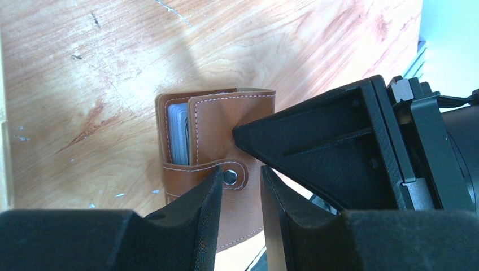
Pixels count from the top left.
Straight-line range from the fingertips to the brown leather card holder seen at x=223, y=109: 0.037 metres.
